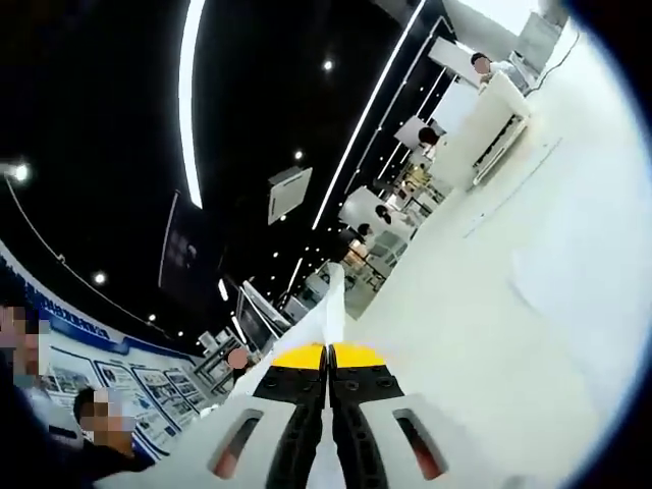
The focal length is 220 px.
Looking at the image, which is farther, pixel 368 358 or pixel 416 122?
pixel 416 122

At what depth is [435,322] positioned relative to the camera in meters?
0.24

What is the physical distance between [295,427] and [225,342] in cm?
490.4

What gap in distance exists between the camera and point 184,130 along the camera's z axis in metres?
1.28

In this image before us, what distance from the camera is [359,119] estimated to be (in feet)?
12.08

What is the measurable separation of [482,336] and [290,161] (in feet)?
11.96

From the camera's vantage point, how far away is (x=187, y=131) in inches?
51.71

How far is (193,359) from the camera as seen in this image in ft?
14.29

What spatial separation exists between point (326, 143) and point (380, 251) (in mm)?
2239

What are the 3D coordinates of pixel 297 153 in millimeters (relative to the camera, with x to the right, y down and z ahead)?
(-441, -1431, 3014)

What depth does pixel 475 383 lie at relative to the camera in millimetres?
106

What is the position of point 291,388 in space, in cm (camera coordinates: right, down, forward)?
(-1.4, 5.4, 6.9)

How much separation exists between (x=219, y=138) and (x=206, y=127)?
0.813 ft

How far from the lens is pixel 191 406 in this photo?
2022mm

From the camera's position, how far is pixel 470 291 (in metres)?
0.22

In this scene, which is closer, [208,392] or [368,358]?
[368,358]

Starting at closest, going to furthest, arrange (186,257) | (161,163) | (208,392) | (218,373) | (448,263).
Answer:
1. (448,263)
2. (186,257)
3. (161,163)
4. (208,392)
5. (218,373)
